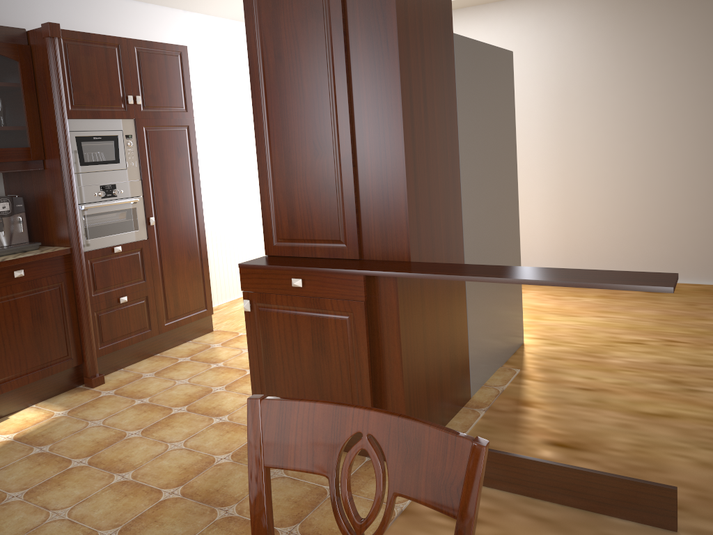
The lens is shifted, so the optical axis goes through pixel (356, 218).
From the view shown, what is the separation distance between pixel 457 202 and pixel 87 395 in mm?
2294

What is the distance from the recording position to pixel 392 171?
2.44 metres

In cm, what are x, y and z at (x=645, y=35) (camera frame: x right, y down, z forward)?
(230, -145, 488)

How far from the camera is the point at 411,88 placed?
8.04 ft

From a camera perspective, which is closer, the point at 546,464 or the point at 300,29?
the point at 546,464

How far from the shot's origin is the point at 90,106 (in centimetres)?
360

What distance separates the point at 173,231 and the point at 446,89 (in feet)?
7.33

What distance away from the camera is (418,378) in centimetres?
251

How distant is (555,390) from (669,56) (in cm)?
311

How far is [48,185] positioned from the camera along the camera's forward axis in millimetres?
3501

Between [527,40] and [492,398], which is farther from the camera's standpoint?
[527,40]

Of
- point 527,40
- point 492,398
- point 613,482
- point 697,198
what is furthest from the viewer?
point 527,40

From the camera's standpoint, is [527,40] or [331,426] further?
[527,40]

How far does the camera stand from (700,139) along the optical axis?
4788mm

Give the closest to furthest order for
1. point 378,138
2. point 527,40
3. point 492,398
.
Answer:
point 378,138, point 492,398, point 527,40

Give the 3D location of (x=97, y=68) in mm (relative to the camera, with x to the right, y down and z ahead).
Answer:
(-1527, -881, 3625)

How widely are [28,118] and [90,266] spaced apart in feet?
2.94

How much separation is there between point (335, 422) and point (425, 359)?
1.82 m

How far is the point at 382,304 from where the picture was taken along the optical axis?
2397 millimetres

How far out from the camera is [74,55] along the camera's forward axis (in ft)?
11.5

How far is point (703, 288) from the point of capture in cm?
476

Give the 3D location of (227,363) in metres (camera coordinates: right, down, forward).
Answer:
(-0.79, 0.89, 3.76)

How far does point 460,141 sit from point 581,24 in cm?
290
